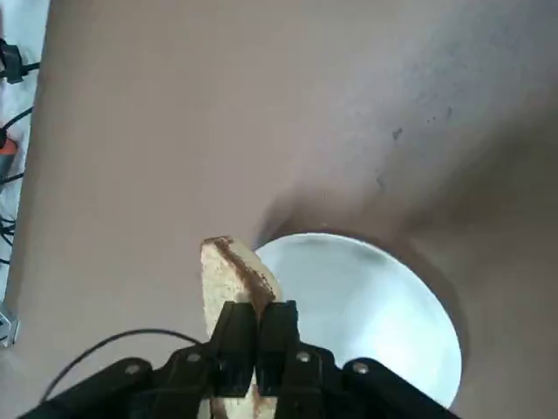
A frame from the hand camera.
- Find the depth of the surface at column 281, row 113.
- 24.4cm
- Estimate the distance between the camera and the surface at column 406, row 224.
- 23.0cm
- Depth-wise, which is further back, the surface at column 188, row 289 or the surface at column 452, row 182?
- the surface at column 188, row 289
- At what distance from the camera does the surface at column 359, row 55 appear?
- 21.0cm
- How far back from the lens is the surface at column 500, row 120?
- 18.8cm
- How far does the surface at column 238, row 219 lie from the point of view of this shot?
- 29.1cm
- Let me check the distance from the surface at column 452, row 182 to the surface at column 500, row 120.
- 4.3cm
